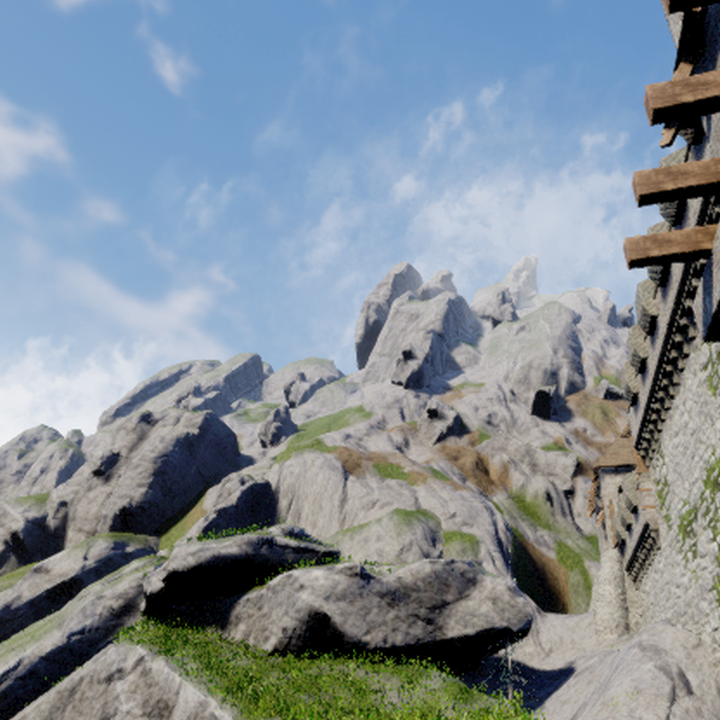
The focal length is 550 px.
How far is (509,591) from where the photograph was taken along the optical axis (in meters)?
28.5

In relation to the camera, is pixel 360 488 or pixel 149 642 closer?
pixel 149 642

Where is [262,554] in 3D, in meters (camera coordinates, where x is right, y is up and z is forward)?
(-4.92, -9.94, 27.18)

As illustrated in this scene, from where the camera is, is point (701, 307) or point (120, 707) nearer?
point (701, 307)

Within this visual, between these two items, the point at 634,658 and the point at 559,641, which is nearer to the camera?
the point at 634,658

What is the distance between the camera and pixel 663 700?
58.7ft

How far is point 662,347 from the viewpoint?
21.7 m

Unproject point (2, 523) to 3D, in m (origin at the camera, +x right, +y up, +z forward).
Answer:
(-38.99, -18.19, 59.94)

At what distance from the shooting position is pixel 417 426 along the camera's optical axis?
73.3m

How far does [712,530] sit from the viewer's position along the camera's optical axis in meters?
18.2

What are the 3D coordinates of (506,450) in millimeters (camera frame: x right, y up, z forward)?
(18119, -11558, 67147)

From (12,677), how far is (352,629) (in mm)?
21599

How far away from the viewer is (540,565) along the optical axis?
49.0 m

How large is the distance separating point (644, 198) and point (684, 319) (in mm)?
12207

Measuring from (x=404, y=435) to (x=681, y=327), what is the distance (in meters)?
53.6

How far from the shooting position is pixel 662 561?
26.0 meters

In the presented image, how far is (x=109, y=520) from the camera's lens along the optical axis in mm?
60914

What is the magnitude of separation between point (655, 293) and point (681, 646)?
13814 mm

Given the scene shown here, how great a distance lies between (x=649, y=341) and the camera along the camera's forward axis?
2396 centimetres

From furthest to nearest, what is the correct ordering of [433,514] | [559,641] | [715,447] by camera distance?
[433,514] > [559,641] > [715,447]

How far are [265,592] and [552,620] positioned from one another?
2110 centimetres

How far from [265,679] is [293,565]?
19.3 feet

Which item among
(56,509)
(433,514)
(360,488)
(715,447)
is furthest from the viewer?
(56,509)
